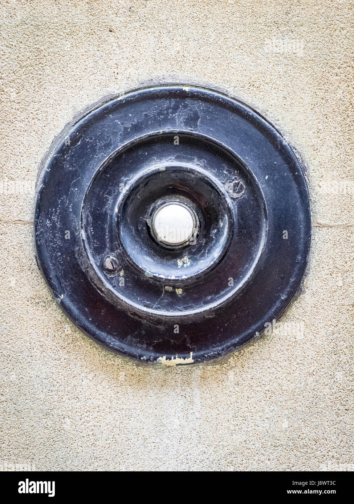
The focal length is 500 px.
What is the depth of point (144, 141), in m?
0.143
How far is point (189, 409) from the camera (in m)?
0.151
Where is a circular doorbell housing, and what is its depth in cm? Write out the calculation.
Position in the image: (172, 224)
Endpoints: (168, 364), (178, 85)
Apparent size = sqrt((178 - 168)^2 + (364 - 85)^2) = 279 px
Physical size: about 8.1 cm
Depth = focal length * physical size / apparent size = 500 * 8.1 / 279 = 14.5 cm
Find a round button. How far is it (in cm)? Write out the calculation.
Position in the image: (173, 223)
Endpoints: (160, 241), (187, 206)
Apparent size = sqrt((187 - 160)^2 + (241 - 206)^2) = 44 px
Physical size: about 1.3 cm
Depth = focal length * physical size / apparent size = 500 * 1.3 / 44 = 14.8 cm
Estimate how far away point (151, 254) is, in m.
0.146
